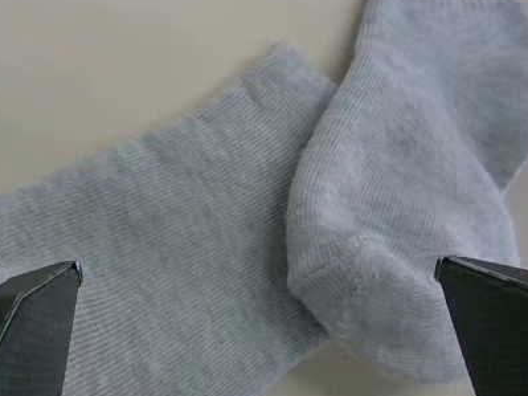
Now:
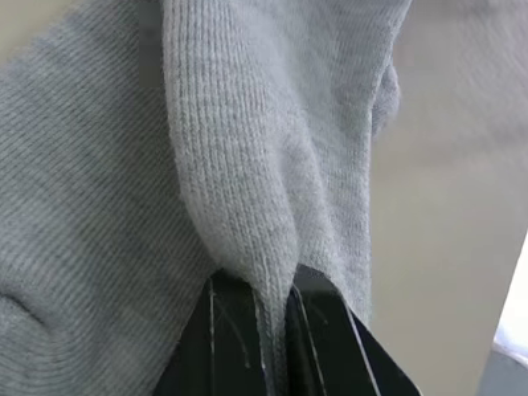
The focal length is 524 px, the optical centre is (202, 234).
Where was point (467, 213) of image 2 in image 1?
out of view
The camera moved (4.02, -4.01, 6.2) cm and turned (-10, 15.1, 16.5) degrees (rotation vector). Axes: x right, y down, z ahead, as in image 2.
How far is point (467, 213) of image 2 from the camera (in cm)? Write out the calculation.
In image 1: out of view, so can't triangulate
Depth ~ 16.8 cm
